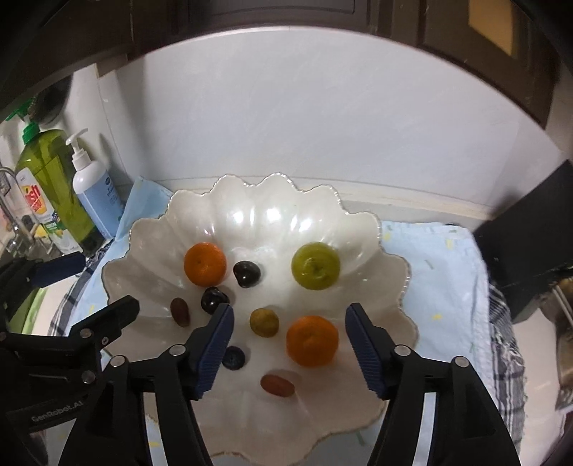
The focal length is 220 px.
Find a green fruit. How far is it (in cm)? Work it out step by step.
Pixel: (315, 266)
Opposite edges: (291, 266), (340, 266)
Apparent span = 340 − 291 = 49 px
Real span ≈ 4.6 cm
Distance = focal length × real span / apparent span = 220 × 4.6 / 49 = 20.7 cm
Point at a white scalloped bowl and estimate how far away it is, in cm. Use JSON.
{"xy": [259, 224], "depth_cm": 26.3}
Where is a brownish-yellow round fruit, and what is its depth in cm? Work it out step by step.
Pixel: (263, 321)
Opposite edges: (249, 322), (279, 322)
Apparent span = 279 − 249 = 30 px
Real span ≈ 2.6 cm
Distance = focal length × real span / apparent span = 220 × 2.6 / 30 = 19.1 cm
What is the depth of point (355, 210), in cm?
28.4
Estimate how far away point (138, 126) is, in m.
0.205
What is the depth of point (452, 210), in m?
0.271
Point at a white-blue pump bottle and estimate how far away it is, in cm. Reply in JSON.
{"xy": [108, 217], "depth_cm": 24.4}
